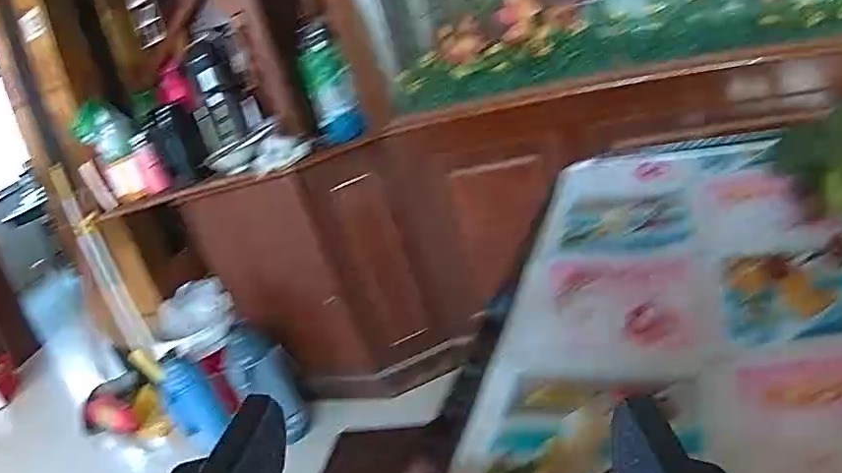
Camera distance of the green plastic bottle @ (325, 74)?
143 cm.
